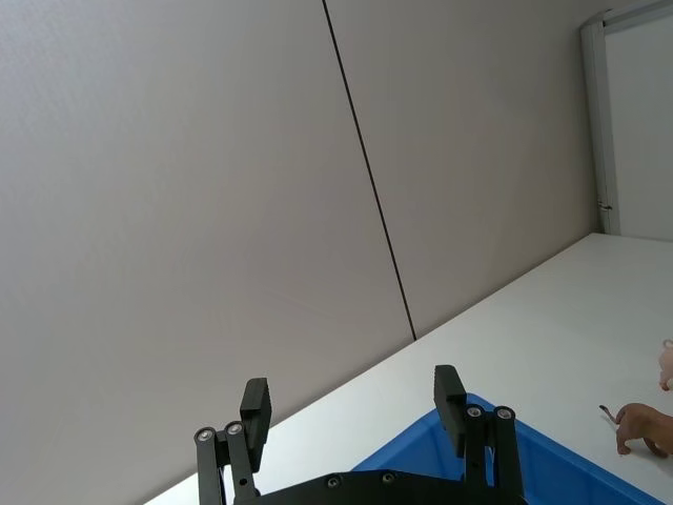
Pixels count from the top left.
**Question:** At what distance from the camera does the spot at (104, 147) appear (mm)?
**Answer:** ~399 millimetres

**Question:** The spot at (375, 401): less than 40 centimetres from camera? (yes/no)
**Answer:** no

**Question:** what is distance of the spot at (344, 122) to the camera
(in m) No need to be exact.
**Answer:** ~0.51 metres

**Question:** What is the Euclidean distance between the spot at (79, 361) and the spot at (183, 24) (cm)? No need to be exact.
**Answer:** ~36 centimetres

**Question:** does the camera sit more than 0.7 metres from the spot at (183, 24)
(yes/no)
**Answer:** no

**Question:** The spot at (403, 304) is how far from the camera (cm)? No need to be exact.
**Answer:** ~60 centimetres

